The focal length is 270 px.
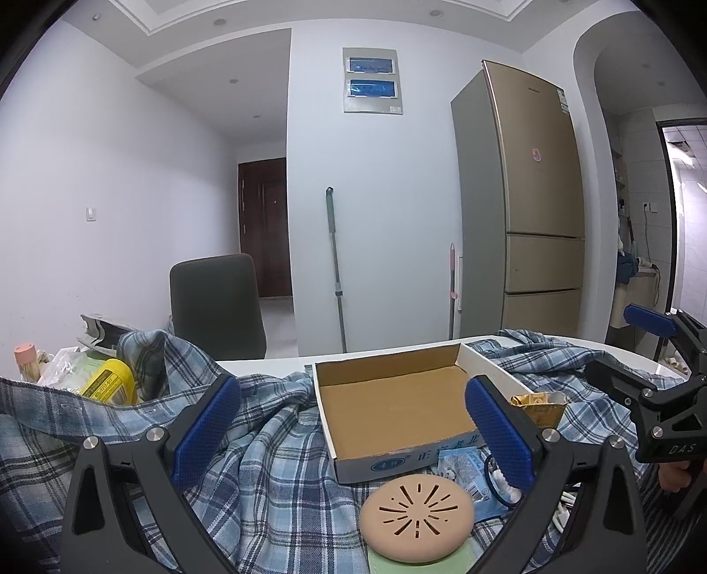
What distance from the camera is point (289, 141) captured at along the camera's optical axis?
1.267m

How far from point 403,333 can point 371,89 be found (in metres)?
1.433

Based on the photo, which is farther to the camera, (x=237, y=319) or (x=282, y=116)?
(x=282, y=116)

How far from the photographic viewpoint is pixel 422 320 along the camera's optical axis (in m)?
1.532

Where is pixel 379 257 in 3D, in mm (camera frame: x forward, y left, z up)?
(1438, -138, 219)

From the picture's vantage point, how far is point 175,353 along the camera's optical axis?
0.795 feet

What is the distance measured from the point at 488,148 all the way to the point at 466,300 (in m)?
0.834

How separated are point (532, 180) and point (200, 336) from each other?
1503mm

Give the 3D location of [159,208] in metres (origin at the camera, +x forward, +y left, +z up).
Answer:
(1.808, 1.667, 0.775)

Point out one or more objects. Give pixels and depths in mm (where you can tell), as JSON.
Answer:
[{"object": "open cardboard box", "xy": [393, 410], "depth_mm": 318}, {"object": "rumpled blue plaid shirt", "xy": [274, 459], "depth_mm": 236}, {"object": "white table", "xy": [265, 365], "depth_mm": 459}, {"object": "yellow bottle", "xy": [108, 384]}]

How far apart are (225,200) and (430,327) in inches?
127.08

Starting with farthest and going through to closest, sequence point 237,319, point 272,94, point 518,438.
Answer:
point 272,94, point 237,319, point 518,438

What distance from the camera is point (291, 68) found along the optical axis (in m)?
1.142

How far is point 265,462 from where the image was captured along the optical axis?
21.9 cm

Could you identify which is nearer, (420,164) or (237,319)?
(237,319)

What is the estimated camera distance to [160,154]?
5.495 feet

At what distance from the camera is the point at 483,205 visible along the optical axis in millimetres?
1122

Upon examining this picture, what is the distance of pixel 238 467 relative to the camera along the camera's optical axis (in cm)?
20.2
